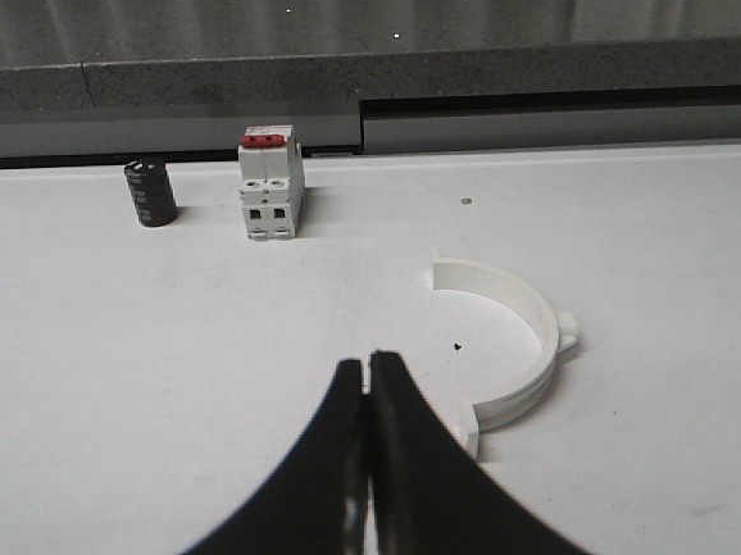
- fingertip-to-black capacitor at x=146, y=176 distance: 0.393 metres
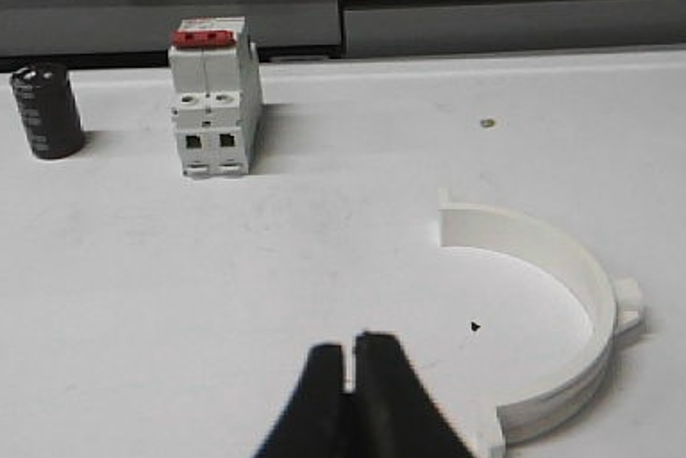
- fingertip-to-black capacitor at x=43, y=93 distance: 0.394 metres
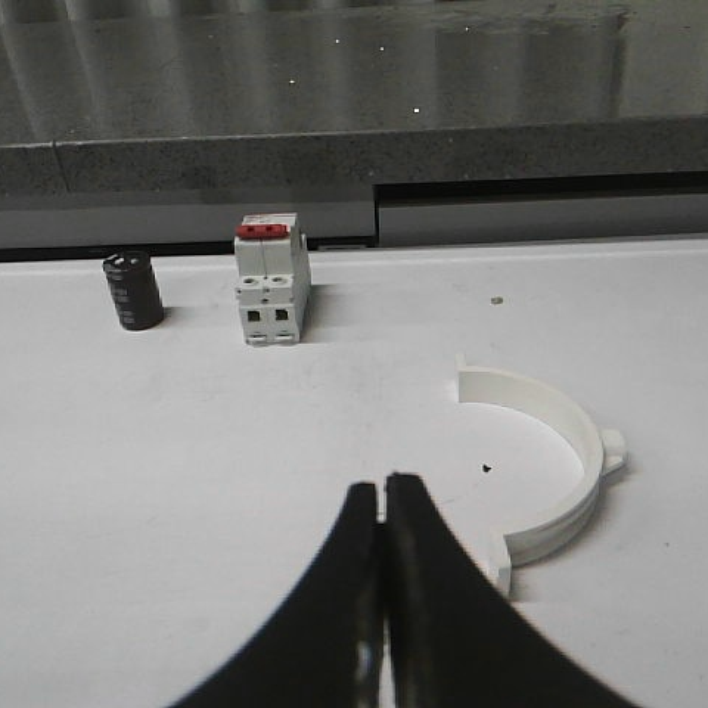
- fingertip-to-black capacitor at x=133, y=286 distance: 0.396 metres
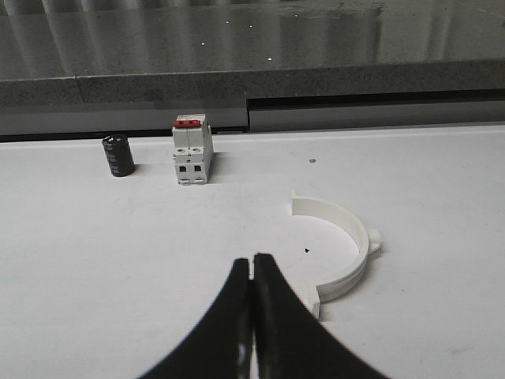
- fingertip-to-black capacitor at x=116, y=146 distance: 0.394 metres
